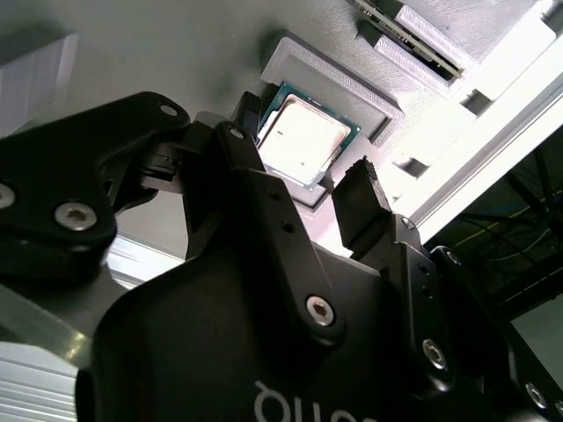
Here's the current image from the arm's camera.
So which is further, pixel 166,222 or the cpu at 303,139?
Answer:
Looks like pixel 166,222.
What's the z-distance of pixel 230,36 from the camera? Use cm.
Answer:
13 centimeters or so.
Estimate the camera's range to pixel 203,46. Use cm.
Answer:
Roughly 13 centimeters.
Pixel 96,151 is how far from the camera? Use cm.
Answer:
Pixel 96,151 sits about 8 centimeters away.
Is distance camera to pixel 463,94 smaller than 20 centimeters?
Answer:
Yes
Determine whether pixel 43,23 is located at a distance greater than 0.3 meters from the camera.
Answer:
No
